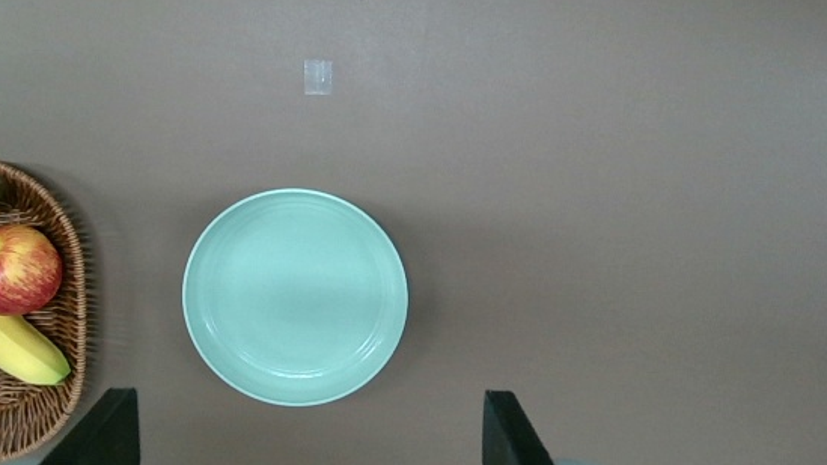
**Question:** In normalised coordinates running from -1 at the left edge to +1 at the right edge, is the red-yellow apple's horizontal coordinate negative or positive? Answer in JSON.
**Answer:** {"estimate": "negative"}

**Question:** Which direction, left or right, would a camera pan that heads toward the red-yellow apple? Answer in JSON.
**Answer:** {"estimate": "left"}

